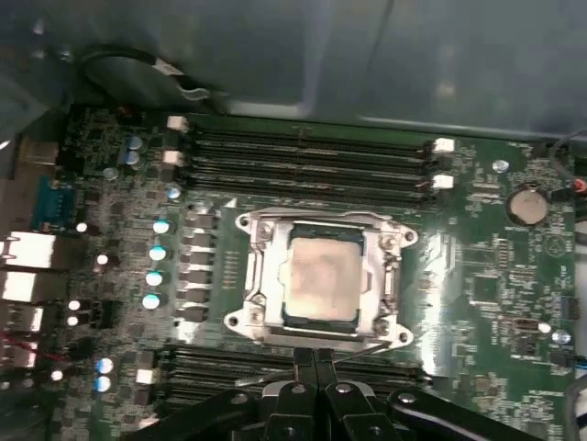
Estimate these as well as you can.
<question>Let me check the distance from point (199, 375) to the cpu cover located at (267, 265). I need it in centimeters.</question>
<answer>My estimate is 6.9cm.</answer>
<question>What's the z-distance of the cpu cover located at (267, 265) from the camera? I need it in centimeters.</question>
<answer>Its depth is about 20.0cm.</answer>
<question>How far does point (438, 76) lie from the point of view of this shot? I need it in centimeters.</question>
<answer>The depth is 16.1cm.</answer>
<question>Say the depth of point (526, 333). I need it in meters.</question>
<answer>It's roughly 0.199m from the lens.</answer>
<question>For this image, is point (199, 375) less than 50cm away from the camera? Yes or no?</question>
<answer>yes</answer>
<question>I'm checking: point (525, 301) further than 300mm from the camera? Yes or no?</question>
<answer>no</answer>
